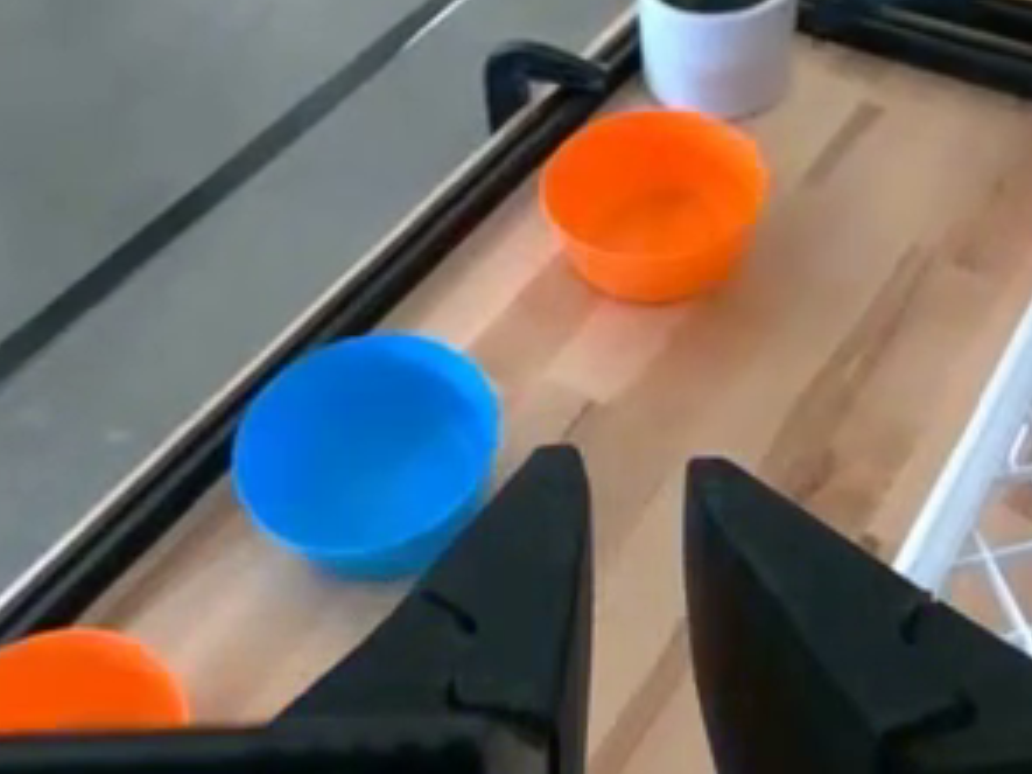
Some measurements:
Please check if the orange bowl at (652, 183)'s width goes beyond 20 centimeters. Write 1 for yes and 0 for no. 0
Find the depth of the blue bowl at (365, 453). 54.6 centimeters or so.
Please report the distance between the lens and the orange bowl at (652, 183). Maybe 65.8 centimeters.
